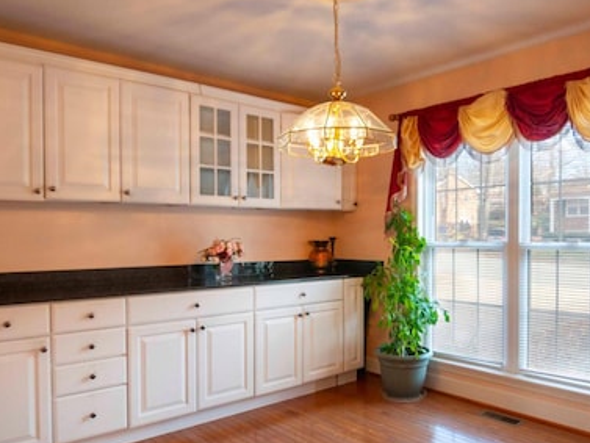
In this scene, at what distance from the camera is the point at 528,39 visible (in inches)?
125

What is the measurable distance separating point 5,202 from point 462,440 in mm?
3159

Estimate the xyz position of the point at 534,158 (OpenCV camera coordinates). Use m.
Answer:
(1.64, -0.43, 3.22)

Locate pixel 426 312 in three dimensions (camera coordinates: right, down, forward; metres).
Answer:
(1.02, 0.70, 3.65)

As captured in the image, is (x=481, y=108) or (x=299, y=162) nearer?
(x=481, y=108)

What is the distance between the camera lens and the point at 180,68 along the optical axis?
390 cm

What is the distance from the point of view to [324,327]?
3947 mm

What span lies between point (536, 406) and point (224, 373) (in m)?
2.15

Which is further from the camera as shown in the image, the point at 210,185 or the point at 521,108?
the point at 210,185

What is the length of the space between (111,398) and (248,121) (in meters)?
2.20

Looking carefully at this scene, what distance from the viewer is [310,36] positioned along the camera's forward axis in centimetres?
321

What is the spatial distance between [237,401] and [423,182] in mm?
2240

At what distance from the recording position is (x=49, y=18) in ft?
10.1

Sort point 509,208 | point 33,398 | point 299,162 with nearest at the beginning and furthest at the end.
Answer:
point 33,398 < point 509,208 < point 299,162

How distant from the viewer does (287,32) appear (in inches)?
124

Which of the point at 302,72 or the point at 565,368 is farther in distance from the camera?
the point at 302,72

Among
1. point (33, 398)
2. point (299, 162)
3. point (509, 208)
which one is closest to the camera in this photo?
point (33, 398)

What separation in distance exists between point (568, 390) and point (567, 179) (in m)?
1.37

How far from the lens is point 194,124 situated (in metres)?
3.66

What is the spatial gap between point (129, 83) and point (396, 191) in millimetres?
2122

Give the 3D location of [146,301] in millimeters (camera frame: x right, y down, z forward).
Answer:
(-901, 498, 3101)

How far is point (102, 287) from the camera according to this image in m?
3.39

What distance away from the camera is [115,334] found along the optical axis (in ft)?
9.82
